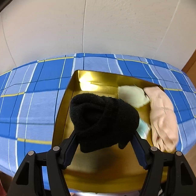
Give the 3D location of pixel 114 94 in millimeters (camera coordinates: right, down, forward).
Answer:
(51, -11, 282)

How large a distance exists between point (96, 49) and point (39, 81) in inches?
11.07

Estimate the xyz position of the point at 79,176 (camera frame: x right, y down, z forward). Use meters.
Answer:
(-0.045, 0.173, 0.150)

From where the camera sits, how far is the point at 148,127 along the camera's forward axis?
215 mm

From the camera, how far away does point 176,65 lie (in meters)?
0.470

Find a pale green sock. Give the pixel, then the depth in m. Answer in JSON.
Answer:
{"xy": [133, 95], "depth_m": 0.249}

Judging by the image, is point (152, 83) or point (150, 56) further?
point (150, 56)

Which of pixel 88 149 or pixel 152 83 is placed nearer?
pixel 88 149

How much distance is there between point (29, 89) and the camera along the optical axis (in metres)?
0.276

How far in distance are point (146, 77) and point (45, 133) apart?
416 mm

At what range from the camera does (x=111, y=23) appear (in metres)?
0.288

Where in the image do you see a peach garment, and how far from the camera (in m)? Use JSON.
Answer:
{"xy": [162, 116], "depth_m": 0.188}

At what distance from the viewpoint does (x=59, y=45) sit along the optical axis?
0.343 metres

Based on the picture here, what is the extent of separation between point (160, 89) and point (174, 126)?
122mm

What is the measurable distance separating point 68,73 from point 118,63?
211 millimetres

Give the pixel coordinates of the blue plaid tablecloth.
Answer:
[24, 108]

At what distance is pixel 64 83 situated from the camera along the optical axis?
297 millimetres

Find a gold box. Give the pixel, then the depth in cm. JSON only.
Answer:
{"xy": [91, 170], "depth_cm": 16.2}

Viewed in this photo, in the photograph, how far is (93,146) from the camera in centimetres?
9.6

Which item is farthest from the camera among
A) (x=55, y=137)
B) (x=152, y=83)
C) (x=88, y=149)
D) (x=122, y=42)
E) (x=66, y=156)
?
(x=122, y=42)

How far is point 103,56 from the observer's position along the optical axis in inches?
15.44
